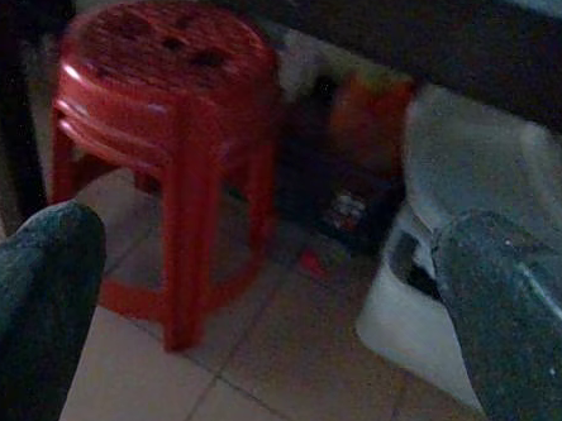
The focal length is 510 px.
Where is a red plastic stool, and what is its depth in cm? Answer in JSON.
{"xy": [168, 89], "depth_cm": 59.6}
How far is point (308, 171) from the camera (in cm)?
93.9
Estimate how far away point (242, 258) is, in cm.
96.3
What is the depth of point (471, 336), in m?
0.088
